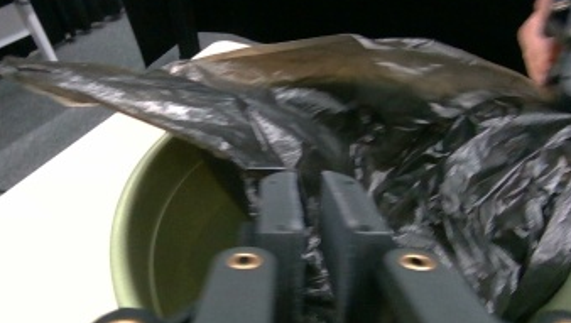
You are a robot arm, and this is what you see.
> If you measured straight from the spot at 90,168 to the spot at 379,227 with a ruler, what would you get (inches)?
They're about 19.4 inches apart.
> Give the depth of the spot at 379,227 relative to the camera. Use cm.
Maybe 8.1 centimeters.
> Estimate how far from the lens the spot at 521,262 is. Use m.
About 0.156 meters.
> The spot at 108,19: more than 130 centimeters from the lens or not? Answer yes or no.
Yes
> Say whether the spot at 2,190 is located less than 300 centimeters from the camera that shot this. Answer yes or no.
Yes
